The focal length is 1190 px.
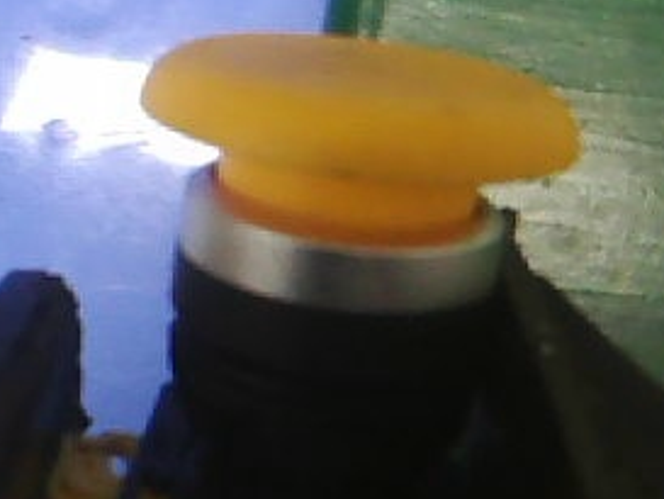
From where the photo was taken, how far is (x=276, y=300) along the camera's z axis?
4.07 inches

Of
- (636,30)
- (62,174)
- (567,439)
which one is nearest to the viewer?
(567,439)

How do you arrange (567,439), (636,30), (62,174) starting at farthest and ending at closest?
1. (62,174)
2. (636,30)
3. (567,439)

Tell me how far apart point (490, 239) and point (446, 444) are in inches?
0.74

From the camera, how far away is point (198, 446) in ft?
0.364

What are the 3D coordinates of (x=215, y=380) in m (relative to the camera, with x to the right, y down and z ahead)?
(-0.010, 0.011, 0.107)

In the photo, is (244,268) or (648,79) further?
(648,79)

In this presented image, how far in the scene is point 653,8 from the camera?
17.7cm

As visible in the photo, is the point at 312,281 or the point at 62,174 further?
the point at 62,174

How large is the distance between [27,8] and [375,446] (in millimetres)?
167

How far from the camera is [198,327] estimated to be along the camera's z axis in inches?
4.25

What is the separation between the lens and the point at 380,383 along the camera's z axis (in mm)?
105

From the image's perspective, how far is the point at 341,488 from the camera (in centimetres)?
10.6

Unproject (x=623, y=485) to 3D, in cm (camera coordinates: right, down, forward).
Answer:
(2.0, 1.6, 8.6)

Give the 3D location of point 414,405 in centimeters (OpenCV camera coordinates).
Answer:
(0.7, 1.3, 10.7)

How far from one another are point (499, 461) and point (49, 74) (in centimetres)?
16.2

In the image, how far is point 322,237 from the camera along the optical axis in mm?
104

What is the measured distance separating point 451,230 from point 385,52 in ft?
0.066

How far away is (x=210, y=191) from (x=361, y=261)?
1.6 centimetres

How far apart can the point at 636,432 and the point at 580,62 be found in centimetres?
9.6

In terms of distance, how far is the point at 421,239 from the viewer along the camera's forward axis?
0.106m

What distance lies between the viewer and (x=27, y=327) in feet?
0.360
